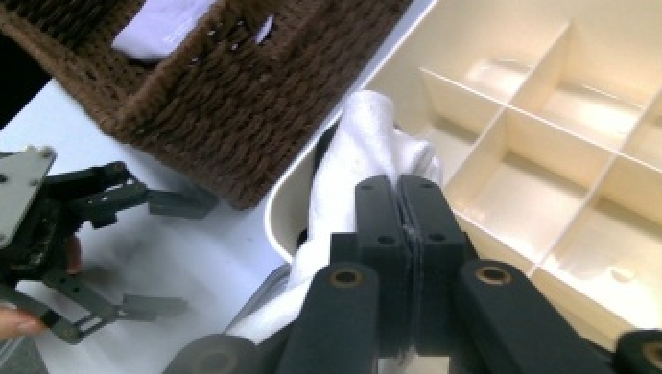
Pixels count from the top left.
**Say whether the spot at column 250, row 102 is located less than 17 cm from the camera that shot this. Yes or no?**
No.

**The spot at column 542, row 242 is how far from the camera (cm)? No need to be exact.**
Roughly 22 cm.

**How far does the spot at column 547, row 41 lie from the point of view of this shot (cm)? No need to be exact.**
Roughly 24 cm.

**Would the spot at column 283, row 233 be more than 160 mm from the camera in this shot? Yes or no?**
Yes.

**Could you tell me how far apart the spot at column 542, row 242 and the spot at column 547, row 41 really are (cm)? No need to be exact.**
Roughly 12 cm.

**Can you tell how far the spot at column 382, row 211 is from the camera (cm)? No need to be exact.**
Roughly 8 cm.

